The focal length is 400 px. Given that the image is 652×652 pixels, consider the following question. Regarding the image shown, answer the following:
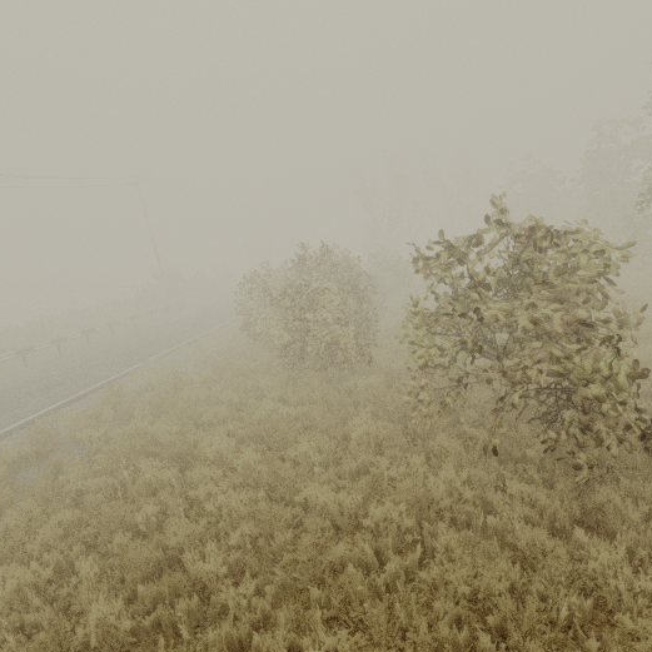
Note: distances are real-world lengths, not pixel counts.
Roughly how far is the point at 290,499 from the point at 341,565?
5.35ft

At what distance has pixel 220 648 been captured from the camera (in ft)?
12.0

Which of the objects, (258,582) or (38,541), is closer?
(258,582)

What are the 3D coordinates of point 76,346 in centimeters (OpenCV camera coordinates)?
(-1464, 122, 2285)

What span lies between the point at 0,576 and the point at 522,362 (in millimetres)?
7055

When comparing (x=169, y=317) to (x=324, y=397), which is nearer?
(x=324, y=397)

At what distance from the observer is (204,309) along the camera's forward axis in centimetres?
2949

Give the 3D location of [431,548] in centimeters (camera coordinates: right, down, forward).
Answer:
(121, 260, 457)

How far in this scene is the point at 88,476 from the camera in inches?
266

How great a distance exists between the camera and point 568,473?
5402 mm

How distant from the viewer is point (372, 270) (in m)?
23.3

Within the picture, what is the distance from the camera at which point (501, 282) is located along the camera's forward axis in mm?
6023

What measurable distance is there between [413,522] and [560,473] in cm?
222

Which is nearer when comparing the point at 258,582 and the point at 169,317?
the point at 258,582

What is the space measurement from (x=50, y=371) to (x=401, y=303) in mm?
15747

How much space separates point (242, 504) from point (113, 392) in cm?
728

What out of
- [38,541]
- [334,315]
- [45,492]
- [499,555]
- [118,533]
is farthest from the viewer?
[334,315]

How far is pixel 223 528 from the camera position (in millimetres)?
5555

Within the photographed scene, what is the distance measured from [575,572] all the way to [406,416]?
4.31m

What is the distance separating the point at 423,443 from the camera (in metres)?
7.25

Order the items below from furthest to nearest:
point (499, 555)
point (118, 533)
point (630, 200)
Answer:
point (630, 200) → point (118, 533) → point (499, 555)

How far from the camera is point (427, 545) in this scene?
459cm

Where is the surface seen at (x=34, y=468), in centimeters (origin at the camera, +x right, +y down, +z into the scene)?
(-612, 300, 797)
